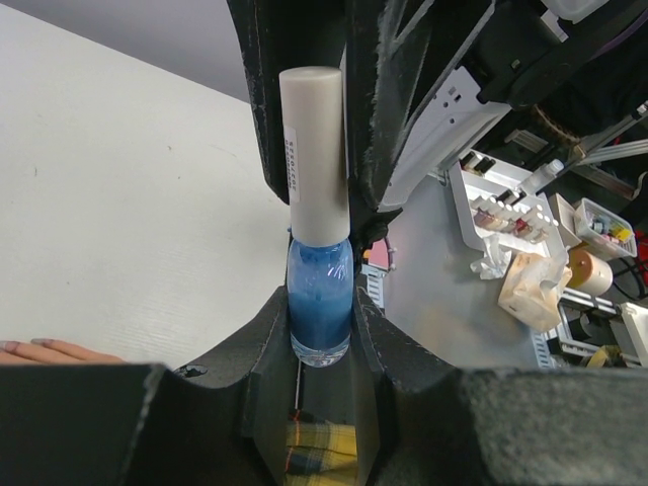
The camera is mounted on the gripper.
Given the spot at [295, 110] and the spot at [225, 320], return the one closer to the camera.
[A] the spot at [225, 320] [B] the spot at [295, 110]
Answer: [B] the spot at [295, 110]
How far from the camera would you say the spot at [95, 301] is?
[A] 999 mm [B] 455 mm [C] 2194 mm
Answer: [B] 455 mm
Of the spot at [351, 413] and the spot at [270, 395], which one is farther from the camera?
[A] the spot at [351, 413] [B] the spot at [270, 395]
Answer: [A] the spot at [351, 413]
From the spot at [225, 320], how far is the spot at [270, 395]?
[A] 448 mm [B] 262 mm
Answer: [A] 448 mm
